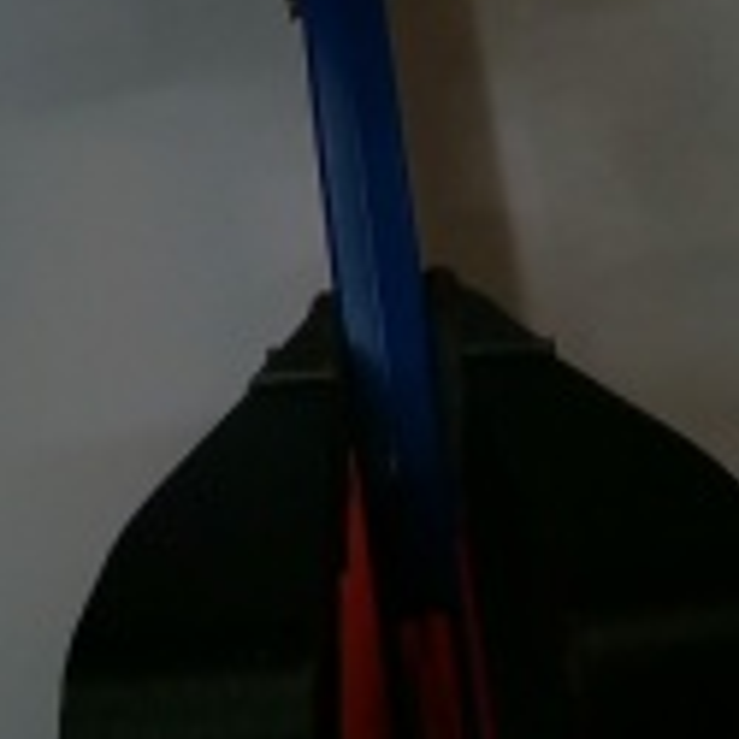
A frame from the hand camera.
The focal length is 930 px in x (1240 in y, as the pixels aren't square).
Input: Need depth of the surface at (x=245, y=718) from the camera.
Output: Somewhere near 73 mm.
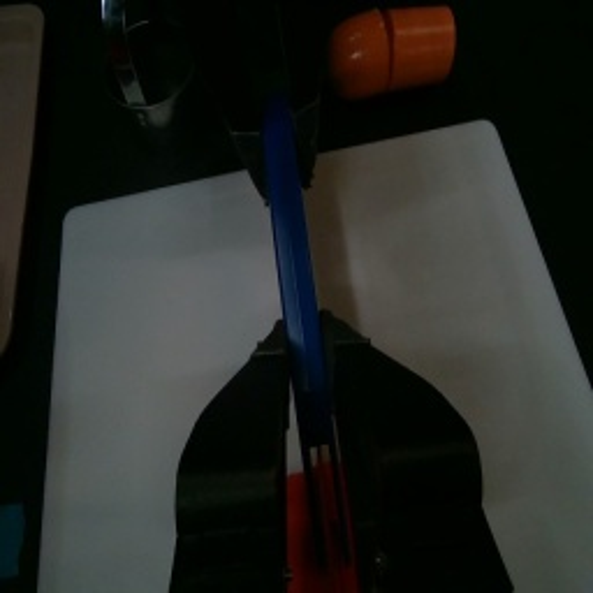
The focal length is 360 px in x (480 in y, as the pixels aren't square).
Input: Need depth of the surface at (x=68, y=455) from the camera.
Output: Somewhere near 161 mm.
